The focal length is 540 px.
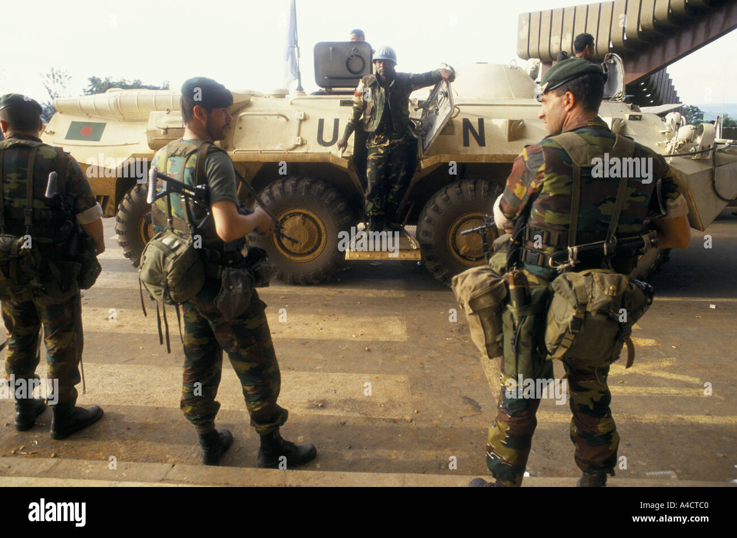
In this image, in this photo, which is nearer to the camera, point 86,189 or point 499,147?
point 86,189

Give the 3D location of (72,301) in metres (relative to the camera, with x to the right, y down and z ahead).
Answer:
(-1.65, 0.18, 3.00)

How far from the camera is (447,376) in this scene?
3.78 meters

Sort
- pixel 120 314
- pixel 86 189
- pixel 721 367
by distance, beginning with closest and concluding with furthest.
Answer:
pixel 86 189
pixel 721 367
pixel 120 314

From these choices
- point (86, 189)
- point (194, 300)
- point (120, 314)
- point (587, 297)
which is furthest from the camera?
point (120, 314)

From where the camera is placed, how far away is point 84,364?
4.01 m

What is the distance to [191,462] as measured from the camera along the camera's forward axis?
109 inches

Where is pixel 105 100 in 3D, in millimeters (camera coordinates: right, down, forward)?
(-3154, -2017, 6473)

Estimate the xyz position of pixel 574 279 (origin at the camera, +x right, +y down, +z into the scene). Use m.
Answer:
(0.77, 0.04, 2.02)

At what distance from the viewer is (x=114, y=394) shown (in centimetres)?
351

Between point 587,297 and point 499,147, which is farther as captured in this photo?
point 499,147

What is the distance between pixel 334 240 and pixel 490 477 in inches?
143

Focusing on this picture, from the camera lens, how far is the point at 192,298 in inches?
97.1

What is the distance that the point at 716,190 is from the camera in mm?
5430

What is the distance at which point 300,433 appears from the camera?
3057 millimetres

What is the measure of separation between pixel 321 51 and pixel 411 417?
196 inches

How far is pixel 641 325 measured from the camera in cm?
482

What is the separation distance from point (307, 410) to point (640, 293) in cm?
203

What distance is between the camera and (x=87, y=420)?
122 inches

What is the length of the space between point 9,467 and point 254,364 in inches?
49.0

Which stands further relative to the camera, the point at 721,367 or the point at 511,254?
the point at 721,367

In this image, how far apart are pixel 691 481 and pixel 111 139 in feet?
21.5

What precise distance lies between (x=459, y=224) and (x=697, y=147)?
2475 millimetres
